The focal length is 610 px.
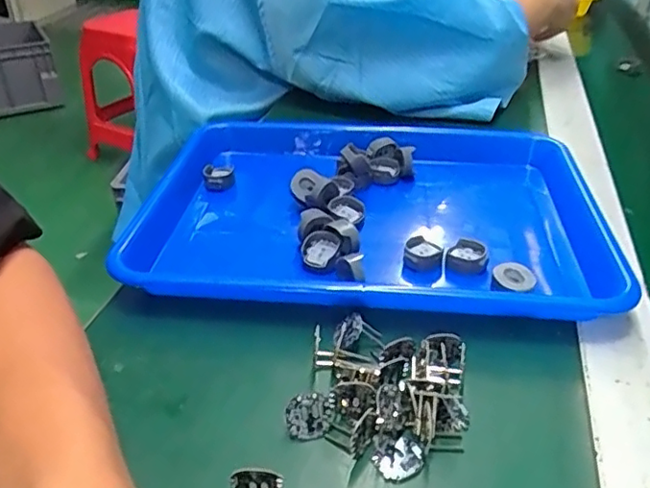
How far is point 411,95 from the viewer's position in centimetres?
65.2

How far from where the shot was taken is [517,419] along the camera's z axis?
1.060ft

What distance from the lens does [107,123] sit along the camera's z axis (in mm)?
2313

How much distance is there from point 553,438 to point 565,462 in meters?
0.015

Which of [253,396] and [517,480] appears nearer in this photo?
[517,480]

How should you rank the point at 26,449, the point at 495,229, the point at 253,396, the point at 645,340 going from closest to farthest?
the point at 26,449 < the point at 253,396 < the point at 645,340 < the point at 495,229

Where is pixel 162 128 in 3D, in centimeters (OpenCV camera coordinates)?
(-19.6, -14.0, 74.3)

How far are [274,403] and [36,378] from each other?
0.393 ft

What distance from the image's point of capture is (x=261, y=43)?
0.663 metres

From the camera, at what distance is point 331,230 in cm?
42.8

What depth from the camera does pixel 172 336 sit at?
14.68 inches

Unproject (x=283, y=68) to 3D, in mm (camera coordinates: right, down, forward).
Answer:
(-46, -193, 676)

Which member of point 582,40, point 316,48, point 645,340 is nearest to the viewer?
point 645,340

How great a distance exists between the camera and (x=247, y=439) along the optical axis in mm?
304

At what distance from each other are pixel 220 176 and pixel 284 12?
217 millimetres

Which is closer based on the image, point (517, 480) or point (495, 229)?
point (517, 480)

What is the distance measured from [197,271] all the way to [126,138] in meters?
1.823

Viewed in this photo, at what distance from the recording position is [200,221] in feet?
1.743

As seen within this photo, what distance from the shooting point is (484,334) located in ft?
1.251

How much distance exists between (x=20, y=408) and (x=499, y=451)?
0.219m

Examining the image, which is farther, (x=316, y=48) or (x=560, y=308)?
(x=316, y=48)

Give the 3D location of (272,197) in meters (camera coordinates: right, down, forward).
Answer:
(-0.051, -0.045, 0.598)

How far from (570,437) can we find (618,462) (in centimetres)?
2.4
